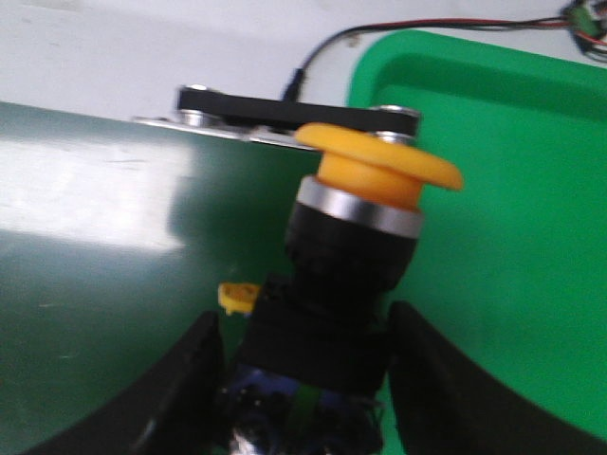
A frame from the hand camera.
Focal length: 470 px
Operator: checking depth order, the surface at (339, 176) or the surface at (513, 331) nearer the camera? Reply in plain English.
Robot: The nearer one is the surface at (339, 176).
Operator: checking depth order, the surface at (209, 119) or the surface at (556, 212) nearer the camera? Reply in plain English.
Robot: The nearer one is the surface at (209, 119).
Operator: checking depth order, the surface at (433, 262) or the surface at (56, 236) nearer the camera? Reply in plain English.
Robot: The nearer one is the surface at (56, 236).
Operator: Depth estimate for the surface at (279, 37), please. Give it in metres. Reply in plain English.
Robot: About 0.286 m from the camera.
